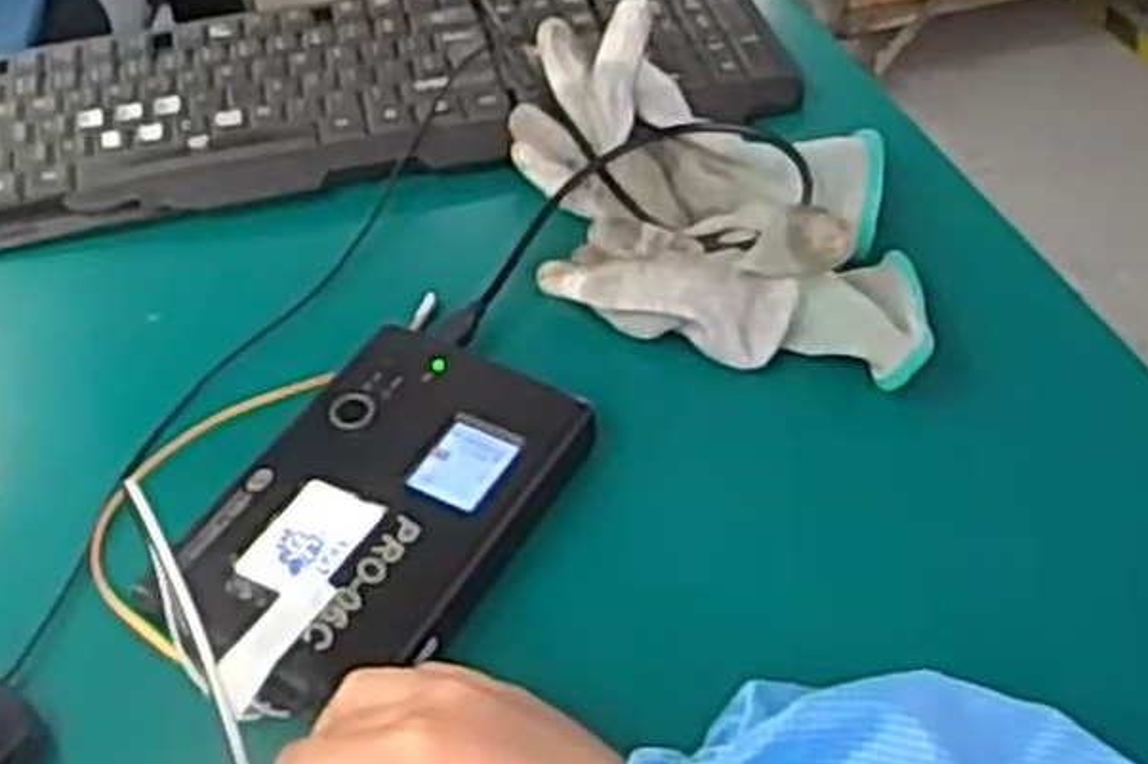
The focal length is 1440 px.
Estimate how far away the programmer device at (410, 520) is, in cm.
52.2
